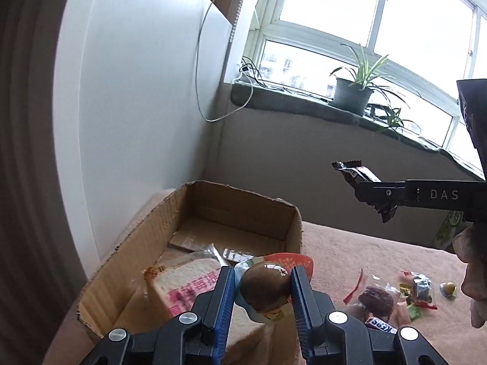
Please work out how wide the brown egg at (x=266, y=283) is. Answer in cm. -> 2.6
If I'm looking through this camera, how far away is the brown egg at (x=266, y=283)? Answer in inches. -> 4.5
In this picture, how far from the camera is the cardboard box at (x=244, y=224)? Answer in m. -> 0.360
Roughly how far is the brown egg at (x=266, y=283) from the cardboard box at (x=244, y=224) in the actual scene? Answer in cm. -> 24.7
